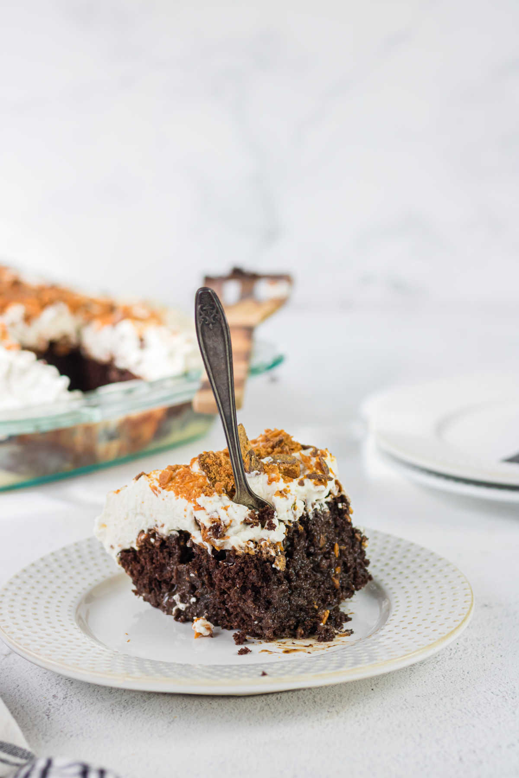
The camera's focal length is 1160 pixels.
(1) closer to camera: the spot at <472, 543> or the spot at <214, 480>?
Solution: spot at <214, 480>
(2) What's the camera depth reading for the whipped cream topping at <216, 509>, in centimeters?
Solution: 41.6
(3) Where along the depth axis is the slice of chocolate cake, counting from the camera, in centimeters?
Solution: 41.3
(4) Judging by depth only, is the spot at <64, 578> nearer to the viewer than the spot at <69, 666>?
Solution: No
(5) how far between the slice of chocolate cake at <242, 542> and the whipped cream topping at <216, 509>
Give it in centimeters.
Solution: 1.5
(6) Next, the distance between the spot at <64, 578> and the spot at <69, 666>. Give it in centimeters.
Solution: 8.0
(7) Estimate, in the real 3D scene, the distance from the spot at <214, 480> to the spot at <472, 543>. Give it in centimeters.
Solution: 14.0
